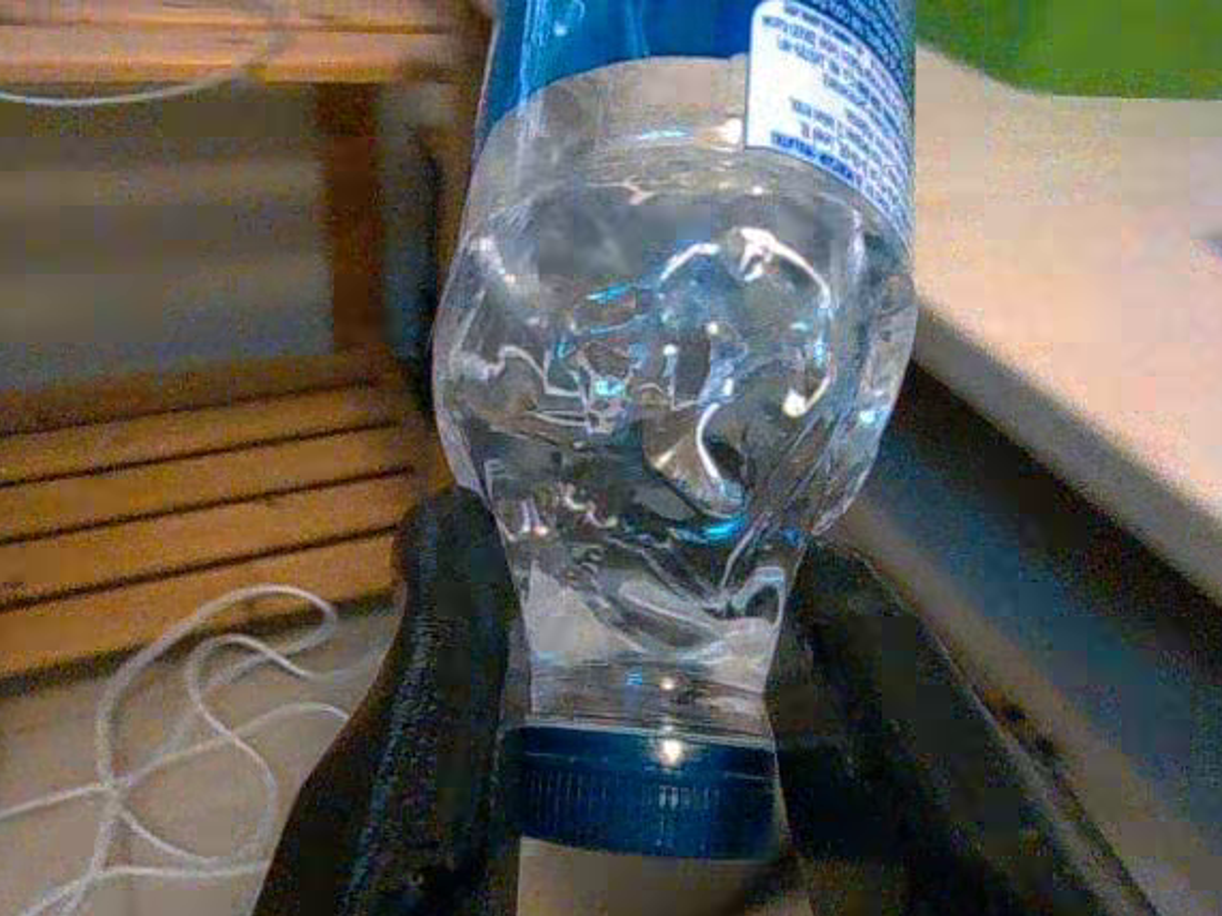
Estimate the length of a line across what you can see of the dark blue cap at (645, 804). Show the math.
Physical size ≈ 1.1 cm
Endpoints: (641, 852), (652, 735)
Size in pixels = √((652 - 641)² + (852 - 735)²) = 118 px
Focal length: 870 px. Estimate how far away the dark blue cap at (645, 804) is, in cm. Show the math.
Depth = focal length × physical size / size in pixels = 870 × 1.1 / 118 = 8.1 cm
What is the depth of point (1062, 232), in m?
0.25
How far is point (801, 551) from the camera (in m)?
0.10
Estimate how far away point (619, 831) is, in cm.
8.3
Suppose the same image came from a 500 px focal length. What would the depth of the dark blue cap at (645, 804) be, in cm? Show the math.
Depth = focal length × physical size / size in pixels = 500 × 1.1 / 118 = 4.7 cm
